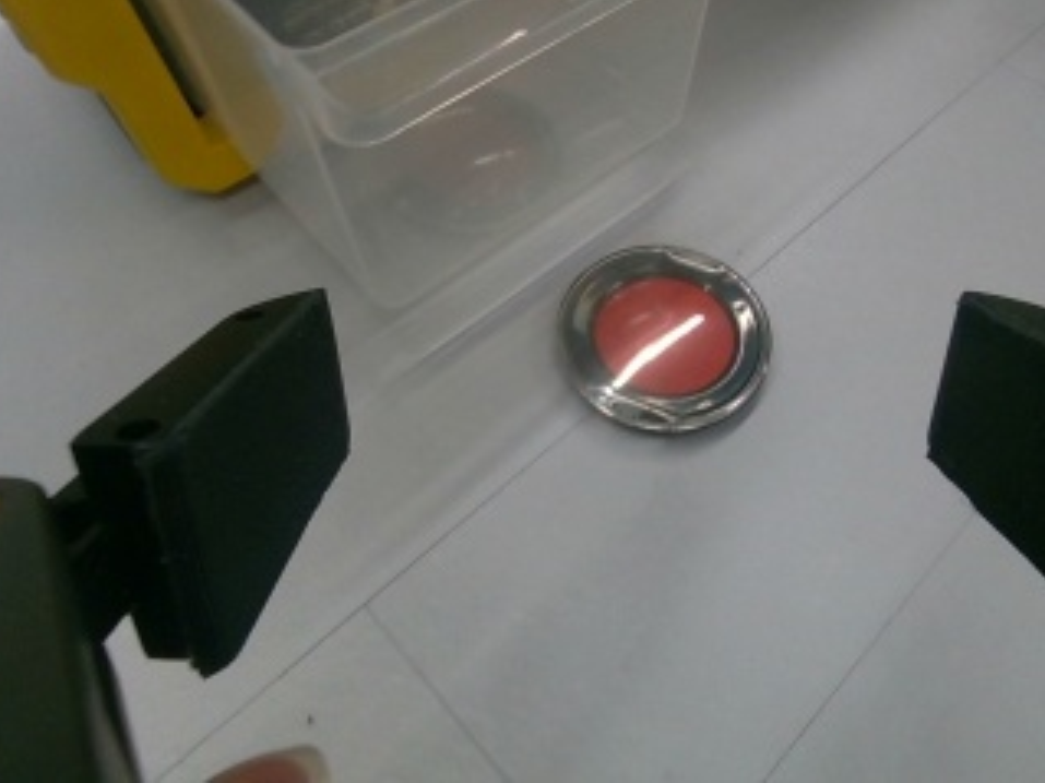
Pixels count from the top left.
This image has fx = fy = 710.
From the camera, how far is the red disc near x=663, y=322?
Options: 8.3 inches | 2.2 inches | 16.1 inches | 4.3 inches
8.3 inches
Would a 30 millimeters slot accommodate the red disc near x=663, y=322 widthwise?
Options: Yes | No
No
